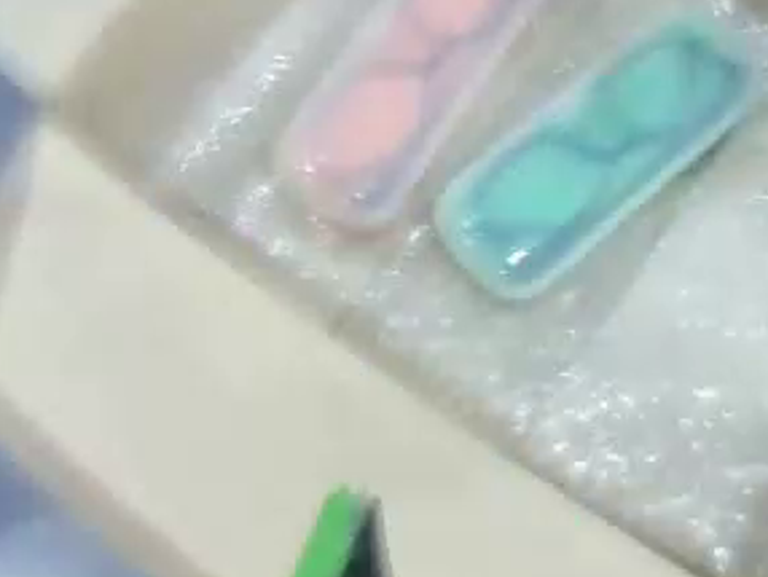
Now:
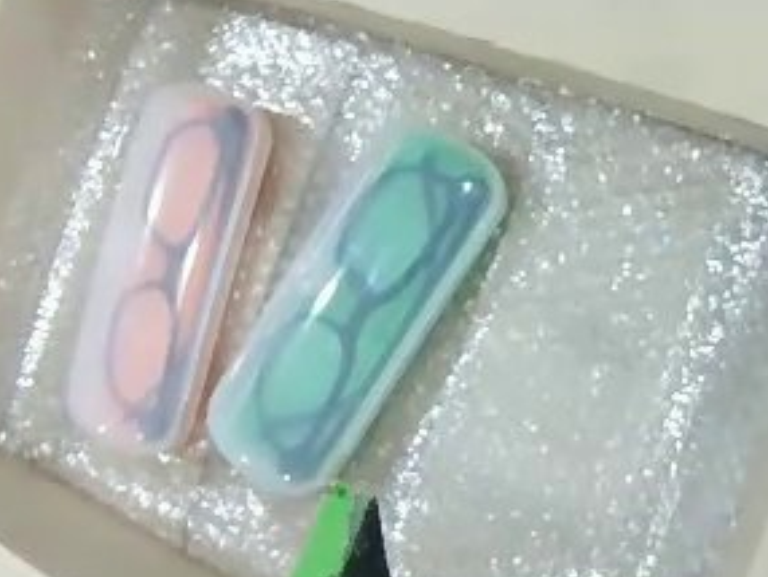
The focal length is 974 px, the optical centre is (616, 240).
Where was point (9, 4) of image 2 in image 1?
out of view
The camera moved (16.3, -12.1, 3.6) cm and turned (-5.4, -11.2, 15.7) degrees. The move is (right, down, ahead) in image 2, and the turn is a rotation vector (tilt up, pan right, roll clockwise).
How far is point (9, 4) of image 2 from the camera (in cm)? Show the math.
Same point in image 1: out of view, so can't triangulate
Estimated depth ~ 37.0 cm
